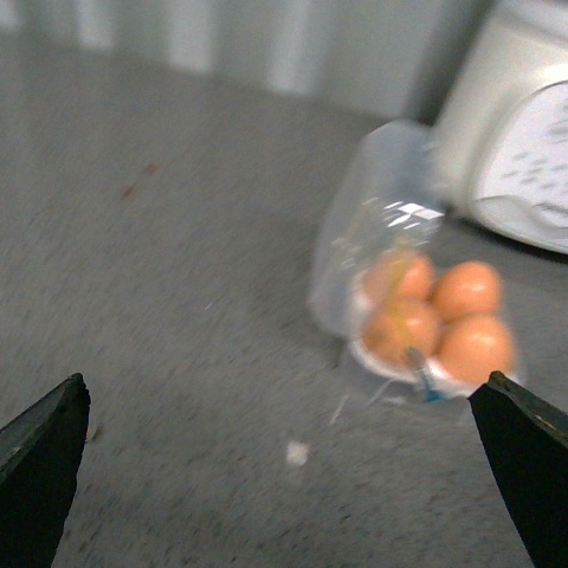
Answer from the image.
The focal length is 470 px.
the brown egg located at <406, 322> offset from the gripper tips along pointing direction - 14 cm
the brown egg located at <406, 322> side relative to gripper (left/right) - right
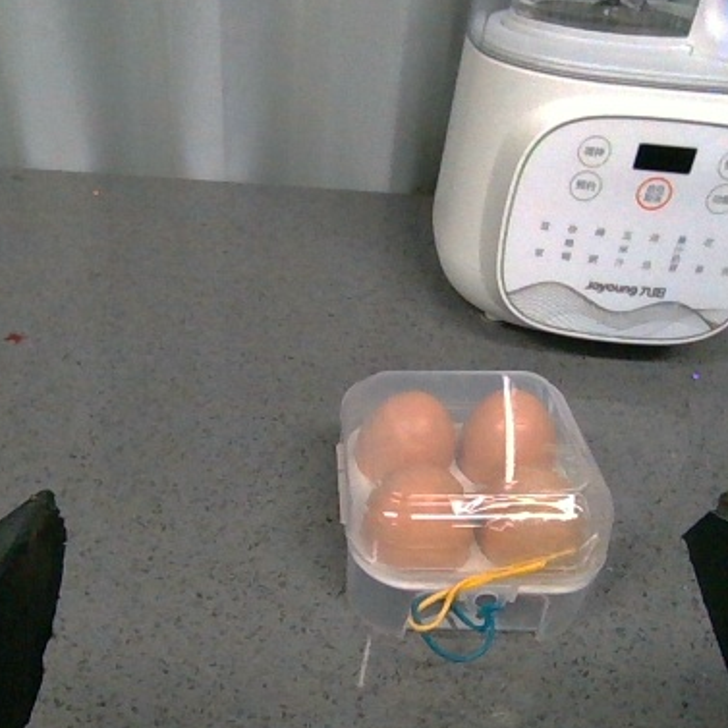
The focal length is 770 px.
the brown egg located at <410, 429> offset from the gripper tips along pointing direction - 18 cm
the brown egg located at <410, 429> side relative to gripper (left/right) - right
